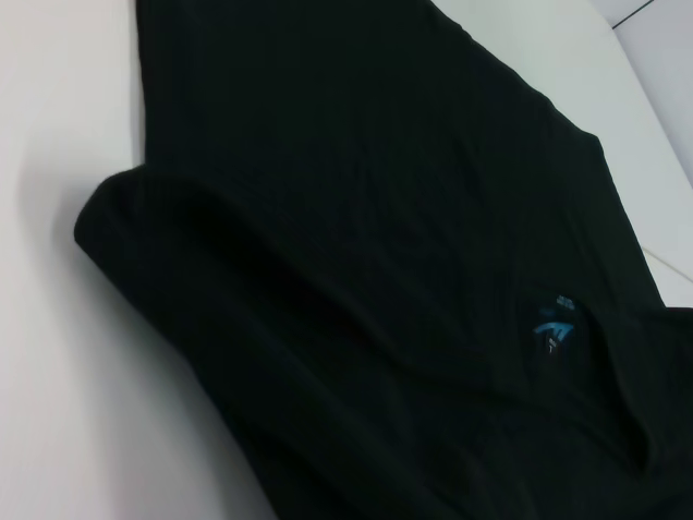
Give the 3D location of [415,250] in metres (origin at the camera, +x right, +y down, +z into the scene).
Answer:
(0.034, -0.005, 0.329)

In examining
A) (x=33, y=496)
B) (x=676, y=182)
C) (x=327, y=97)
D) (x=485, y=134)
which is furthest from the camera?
(x=676, y=182)

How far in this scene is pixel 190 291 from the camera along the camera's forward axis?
203mm

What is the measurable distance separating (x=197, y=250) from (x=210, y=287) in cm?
1.4

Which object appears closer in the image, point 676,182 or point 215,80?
point 215,80

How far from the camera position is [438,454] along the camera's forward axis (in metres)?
0.261

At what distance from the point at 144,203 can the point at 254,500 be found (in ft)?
0.316

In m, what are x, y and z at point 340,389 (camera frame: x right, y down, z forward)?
(-0.002, 0.046, 0.236)

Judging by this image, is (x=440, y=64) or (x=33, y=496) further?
(x=440, y=64)

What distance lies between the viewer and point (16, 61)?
211 millimetres

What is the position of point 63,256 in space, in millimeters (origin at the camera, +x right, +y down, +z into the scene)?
(-81, -1, 190)

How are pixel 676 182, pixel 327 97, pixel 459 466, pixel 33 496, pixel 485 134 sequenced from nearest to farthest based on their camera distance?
pixel 33 496
pixel 459 466
pixel 327 97
pixel 485 134
pixel 676 182

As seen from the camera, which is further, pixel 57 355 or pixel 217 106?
pixel 217 106

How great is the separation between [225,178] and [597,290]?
1.065 ft

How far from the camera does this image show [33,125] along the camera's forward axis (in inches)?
8.03

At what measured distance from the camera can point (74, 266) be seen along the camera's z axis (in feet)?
0.628

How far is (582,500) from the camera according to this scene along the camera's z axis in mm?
326

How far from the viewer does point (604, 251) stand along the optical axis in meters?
0.522

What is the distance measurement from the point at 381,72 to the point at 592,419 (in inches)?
9.19

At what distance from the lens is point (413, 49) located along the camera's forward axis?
448mm

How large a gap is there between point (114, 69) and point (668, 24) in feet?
3.337

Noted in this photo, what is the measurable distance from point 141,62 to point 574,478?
27.5cm

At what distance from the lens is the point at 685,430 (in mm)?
465
